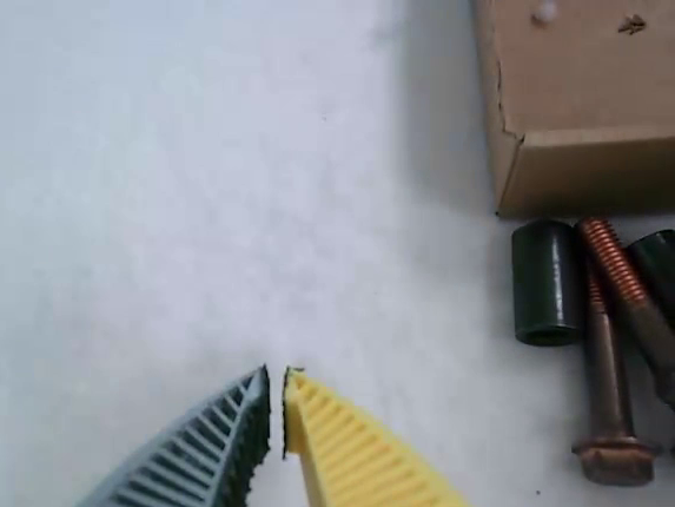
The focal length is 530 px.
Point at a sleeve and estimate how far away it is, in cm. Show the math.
Position in the image: (544, 284)
Endpoints: (547, 220), (551, 345)
Span in the image = sqrt((551 - 547)^2 + (345 - 220)^2) = 125 px
Real span ≈ 4.2 cm
Distance from the camera = focal length * real span / span in the image = 530 * 4.2 / 125 = 17.8 cm
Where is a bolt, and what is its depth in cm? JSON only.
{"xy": [616, 353], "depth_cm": 16.3}
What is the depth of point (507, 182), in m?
0.182
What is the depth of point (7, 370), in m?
0.196
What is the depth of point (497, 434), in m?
0.171
